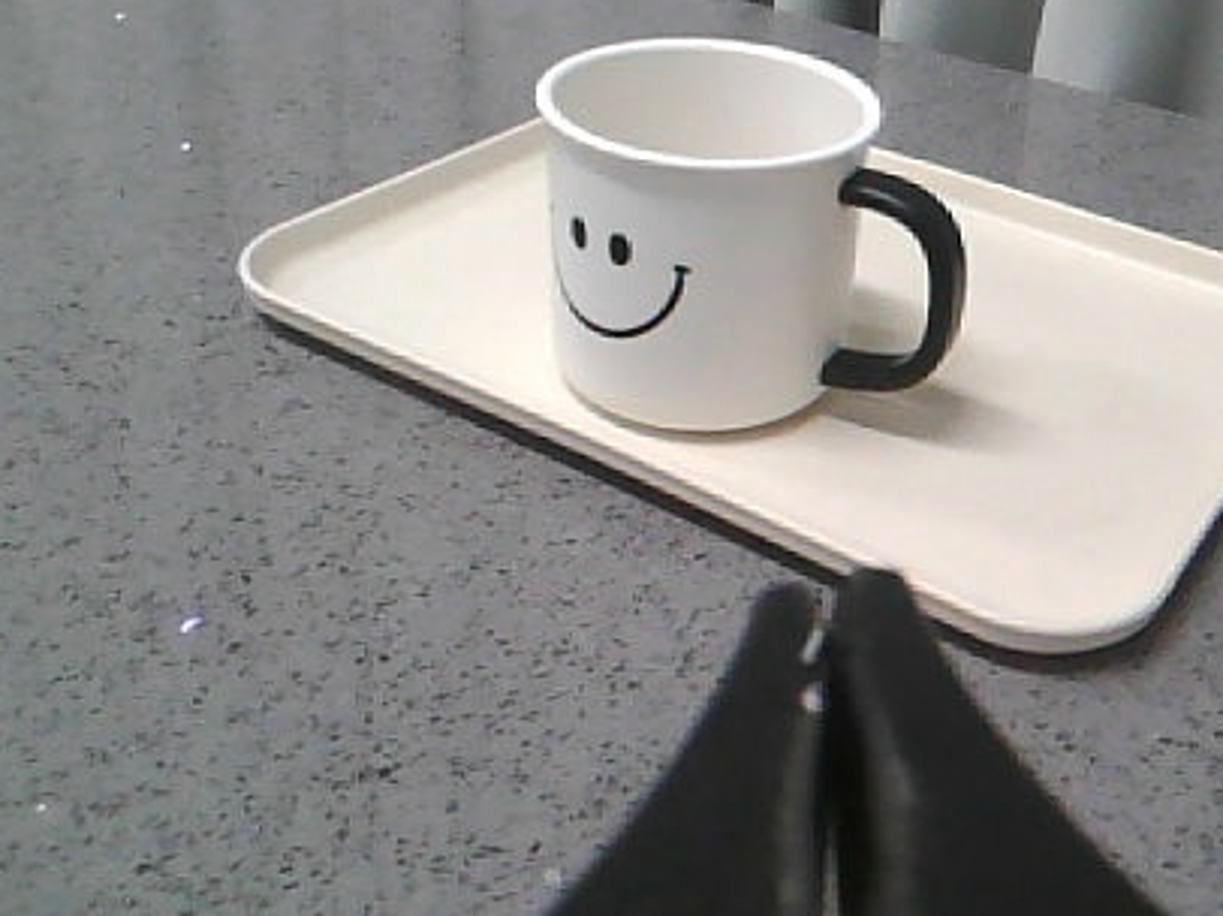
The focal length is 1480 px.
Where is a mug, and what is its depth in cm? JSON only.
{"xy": [715, 182], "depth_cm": 36.7}
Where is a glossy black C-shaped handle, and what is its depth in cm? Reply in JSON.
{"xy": [875, 191], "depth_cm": 38.8}
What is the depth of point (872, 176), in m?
0.39
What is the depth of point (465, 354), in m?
0.45
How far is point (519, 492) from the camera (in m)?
0.39
